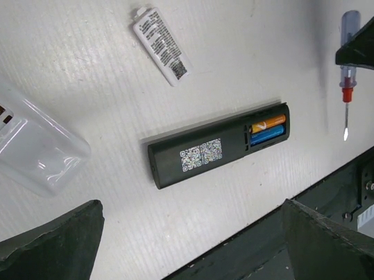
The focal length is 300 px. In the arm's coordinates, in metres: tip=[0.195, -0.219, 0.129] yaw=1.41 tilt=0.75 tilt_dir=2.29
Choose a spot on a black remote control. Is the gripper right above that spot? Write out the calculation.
Black remote control: pixel (214, 148)
Going straight down, the gripper lands at: (124, 155)
Offset right in the image ~ 0.075 m
Offset up in the image ~ 0.000 m
Image right, in the arm's axes = (cos(yaw), sin(yaw)) = (cos(1.41), sin(1.41)) = (0.160, 0.987)
Image up, in the arm's axes = (-sin(yaw), cos(yaw)) = (-0.987, 0.160)
Move = offset right * image right + offset up * image up = 0.075 * (0.160, 0.987) + 0.000 * (-0.987, 0.160) = (0.012, 0.074) m
Target = tip + move = (0.195, -0.219) + (0.012, 0.074) = (0.207, -0.145) m
Distance to move = sqrt(0.012**2 + 0.074**2) = 0.075 m
Lined up (within 0.02 m)? 0.075 >= 0.02, so no
